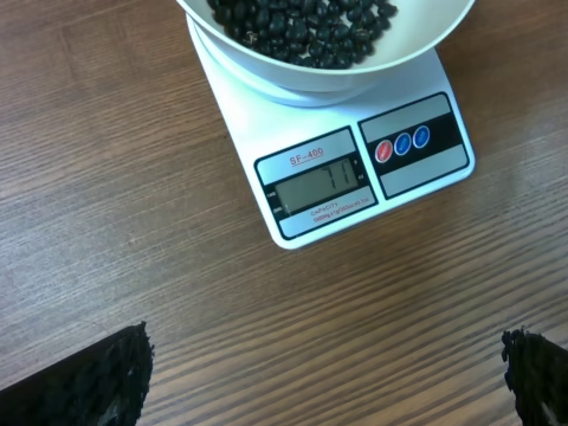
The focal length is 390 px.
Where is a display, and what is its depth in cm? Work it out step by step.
Position in the image: (328, 181)
Opposite edges: (281, 200), (353, 170)
Size in pixels = sqrt((353 - 281)^2 + (200 - 170)^2) = 78 px
True size: about 5.1 cm
Depth = focal length * true size / size in pixels = 390 * 5.1 / 78 = 25.5 cm
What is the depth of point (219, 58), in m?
0.22
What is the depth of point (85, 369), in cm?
6.9
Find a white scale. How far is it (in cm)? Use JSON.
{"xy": [346, 159], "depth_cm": 25.3}
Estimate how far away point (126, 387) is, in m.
0.08
